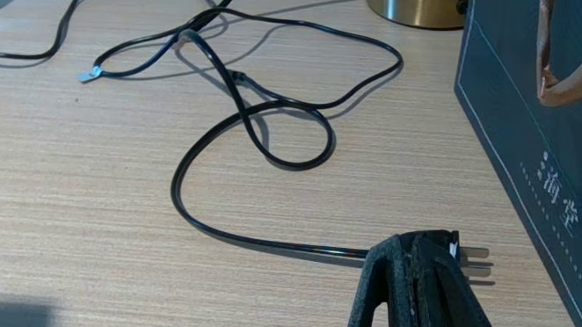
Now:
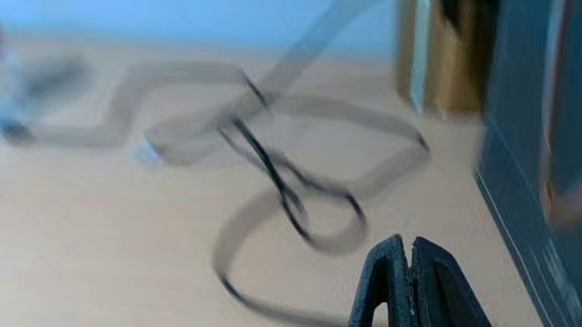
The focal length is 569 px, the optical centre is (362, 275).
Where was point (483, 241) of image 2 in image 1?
[465, 158]
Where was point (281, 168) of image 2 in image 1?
[242, 86]
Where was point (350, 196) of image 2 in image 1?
[318, 113]
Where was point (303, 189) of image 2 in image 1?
[266, 107]
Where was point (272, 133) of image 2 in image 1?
[232, 50]
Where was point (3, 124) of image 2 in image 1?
out of view
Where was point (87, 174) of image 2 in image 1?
[20, 95]
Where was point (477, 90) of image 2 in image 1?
out of view
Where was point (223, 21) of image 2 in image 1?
out of view
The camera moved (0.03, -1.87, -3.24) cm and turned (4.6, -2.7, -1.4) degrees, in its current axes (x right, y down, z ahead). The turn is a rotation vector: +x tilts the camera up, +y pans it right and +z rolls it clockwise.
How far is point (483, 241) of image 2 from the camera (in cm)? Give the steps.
In image 1: (465, 158)
Lens distortion: small
With the camera's turn undone = (465, 158) rotated by (-4.6, 2.7, 1.4) degrees = (494, 207)
Parallax in y = 207 - 241 = -34 px
Pixels from centre = 207 - 275 = -68 px
Depth = (focal length × move down - pixels from centre × move ahead) / parallax = (569 × (-1.87) - (-68) × (-3.24)) / (-34) = (-1064.03 - 220.32) / (-34) = -1284.35 / (-34) = 37.8 cm
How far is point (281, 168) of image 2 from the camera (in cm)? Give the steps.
In image 1: (242, 86)
Lens distortion: small
With the camera's turn undone = (242, 86) rotated by (-4.6, 2.7, 1.4) degrees = (276, 134)
Parallax in y = 134 - 168 = -34 px
Pixels from centre = 134 - 275 = -141 px
Depth = (focal length × move down - pixels from centre × move ahead) / parallax = (569 × (-1.87) - (-141) × (-3.24)) / (-34) = (-1064.03 - 456.84) / (-34) = -1520.87 / (-34) = 44.7 cm
